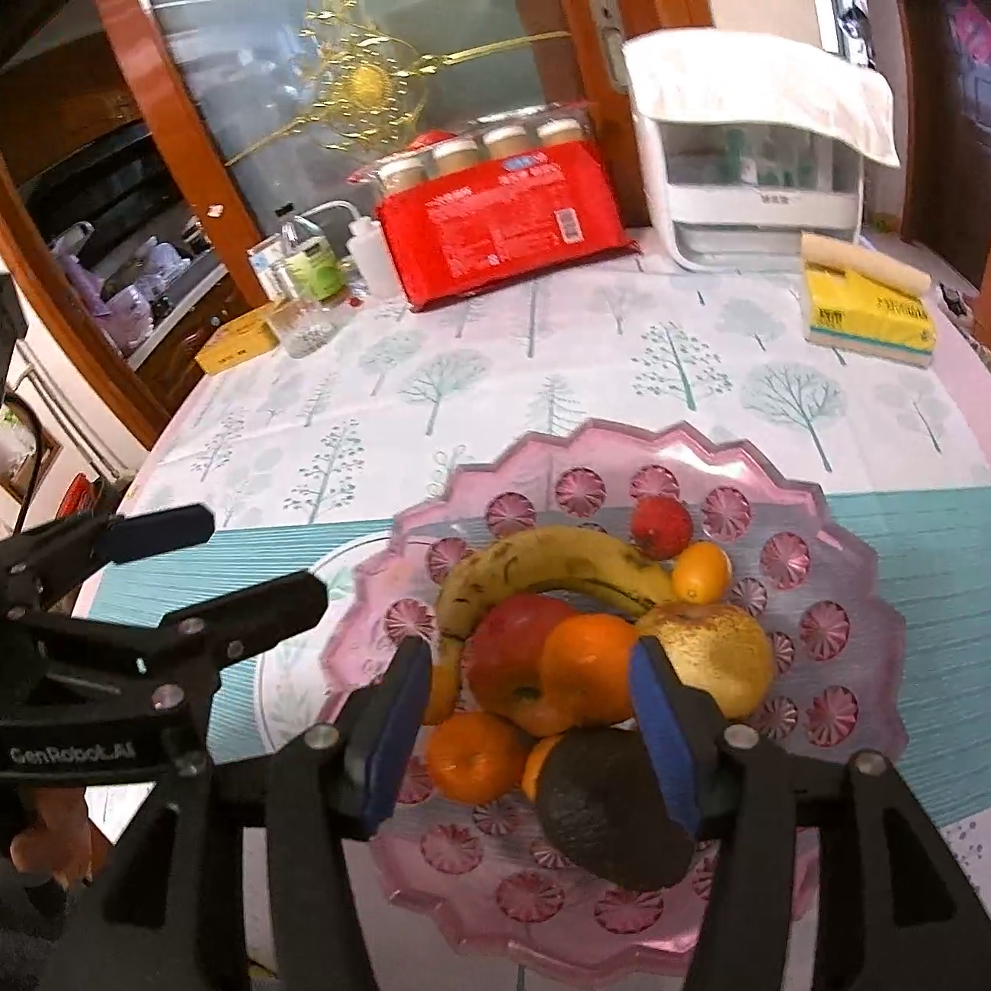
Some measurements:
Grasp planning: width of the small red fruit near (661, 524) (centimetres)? 3.3 centimetres
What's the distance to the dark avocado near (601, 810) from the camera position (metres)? 0.137 metres
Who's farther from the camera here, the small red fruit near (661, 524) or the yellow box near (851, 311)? The yellow box
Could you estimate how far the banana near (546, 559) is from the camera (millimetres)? 242 millimetres
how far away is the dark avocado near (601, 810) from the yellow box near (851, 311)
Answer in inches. 16.8 inches
